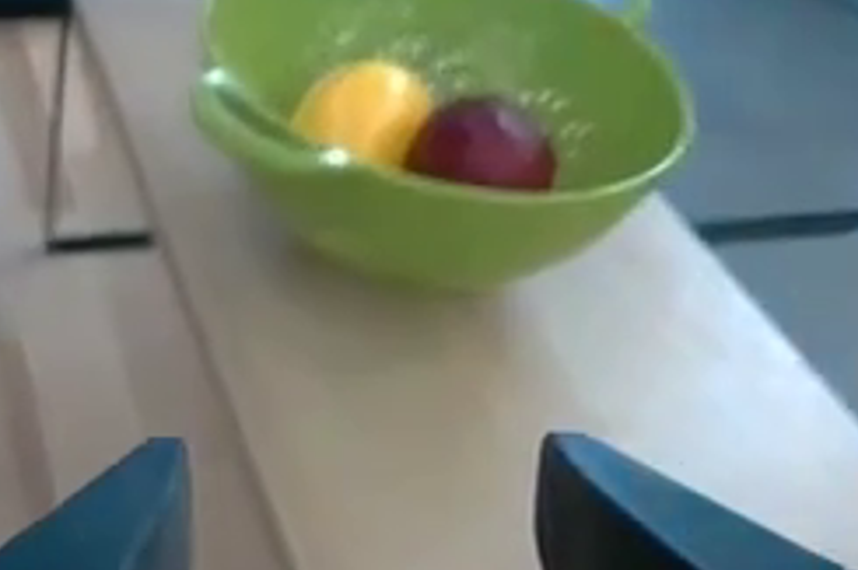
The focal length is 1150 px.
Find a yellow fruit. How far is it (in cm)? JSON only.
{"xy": [362, 113], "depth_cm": 36.4}
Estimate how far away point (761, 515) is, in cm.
32.1
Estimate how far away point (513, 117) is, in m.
0.36
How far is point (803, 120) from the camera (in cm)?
266.0
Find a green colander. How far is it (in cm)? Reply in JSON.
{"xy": [330, 1], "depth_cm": 39.9}
